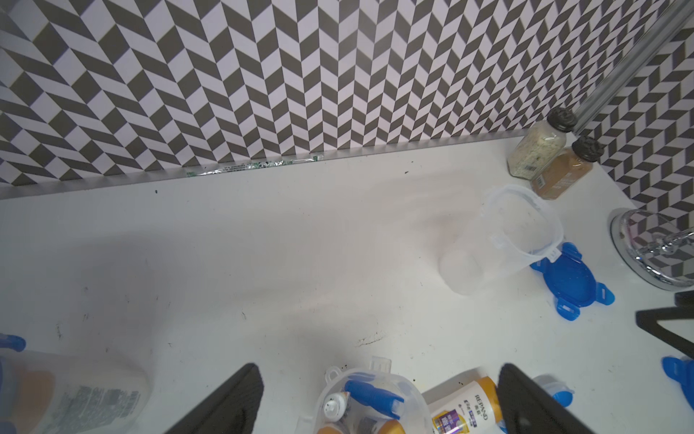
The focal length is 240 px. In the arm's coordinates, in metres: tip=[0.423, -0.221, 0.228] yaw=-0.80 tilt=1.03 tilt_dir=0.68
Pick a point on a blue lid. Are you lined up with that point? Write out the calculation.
Blue lid: at (569, 279)
Spot straight below the gripper: (340, 385)
Gap right in the image ≈ 0.344 m
Gap up in the image ≈ 0.136 m
Image right, in the arm's axes = (cos(yaw), sin(yaw)) = (cos(-0.80), sin(-0.80)) = (0.697, -0.717)
Image up, in the arm's axes = (-sin(yaw), cos(yaw)) = (0.717, 0.697)
Move = gap right × image right + gap up × image up = 0.344 × (0.697, -0.717) + 0.136 × (0.717, 0.697) = (0.337, -0.152) m
New position = tip + move = (0.423, -0.221) + (0.337, -0.152) = (0.760, -0.373) m
Length of the move = √(0.337² + (-0.152)²) = 0.370 m
Lined up (within 0.02 m)? 0.370 ≥ 0.02, so no
